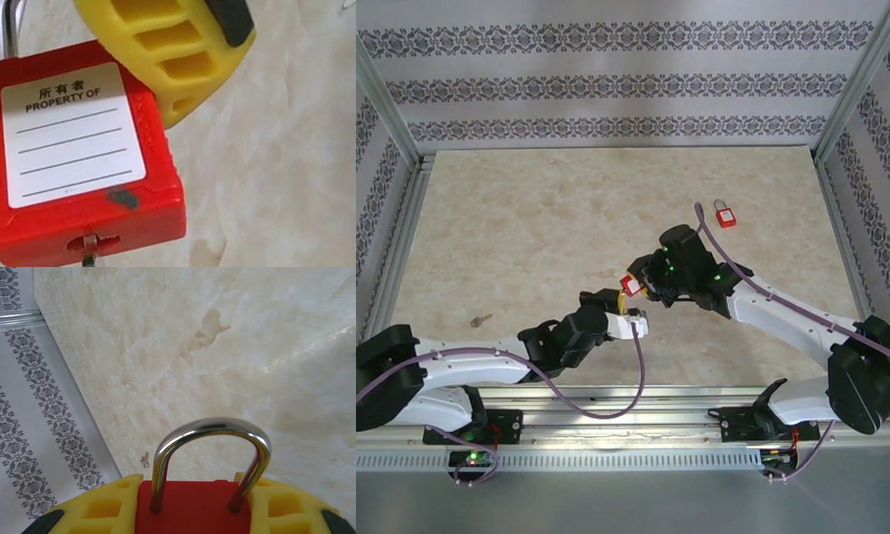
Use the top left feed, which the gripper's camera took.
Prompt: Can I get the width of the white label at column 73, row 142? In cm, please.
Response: ~2.7cm

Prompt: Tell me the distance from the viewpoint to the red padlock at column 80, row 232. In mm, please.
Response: ~90mm

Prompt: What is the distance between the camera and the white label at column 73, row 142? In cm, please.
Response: ~9.6cm

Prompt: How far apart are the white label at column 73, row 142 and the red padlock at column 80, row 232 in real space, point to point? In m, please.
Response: ~0.018m

